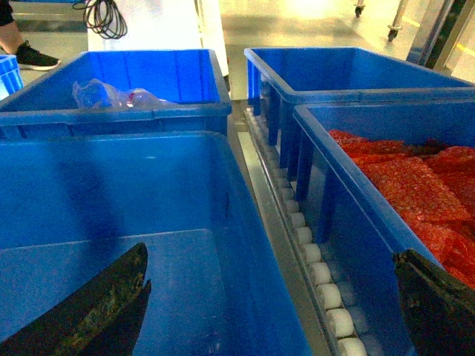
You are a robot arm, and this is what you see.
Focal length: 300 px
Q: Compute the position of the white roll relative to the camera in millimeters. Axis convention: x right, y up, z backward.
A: 115, -163, -350
